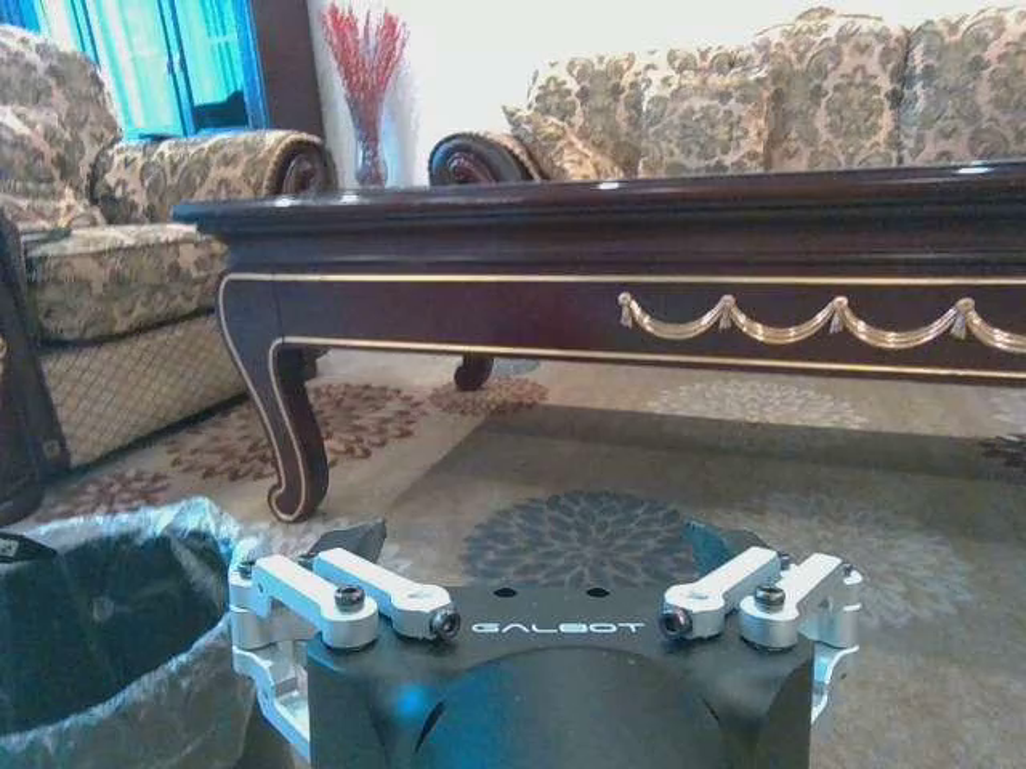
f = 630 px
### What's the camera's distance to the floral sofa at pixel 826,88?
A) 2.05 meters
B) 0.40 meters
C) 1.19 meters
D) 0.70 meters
A) 2.05 meters

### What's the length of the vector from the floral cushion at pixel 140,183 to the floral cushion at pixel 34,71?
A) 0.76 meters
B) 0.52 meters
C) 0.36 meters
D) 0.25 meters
C) 0.36 meters

